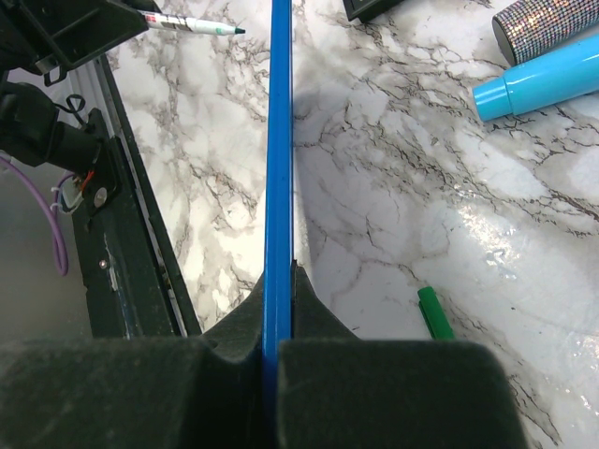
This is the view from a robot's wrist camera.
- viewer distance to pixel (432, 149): 28.3 cm
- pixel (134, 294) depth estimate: 42.5 cm
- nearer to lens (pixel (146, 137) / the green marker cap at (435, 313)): the green marker cap at (435, 313)
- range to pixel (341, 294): 29.2 cm
